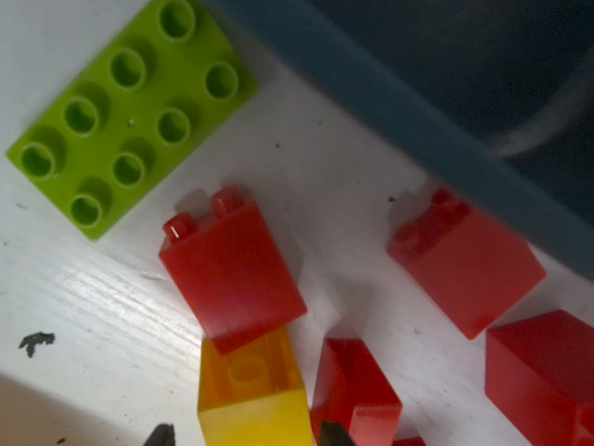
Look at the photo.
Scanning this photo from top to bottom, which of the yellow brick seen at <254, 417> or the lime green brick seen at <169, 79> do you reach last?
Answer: The yellow brick.
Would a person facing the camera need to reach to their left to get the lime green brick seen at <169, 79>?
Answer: No.
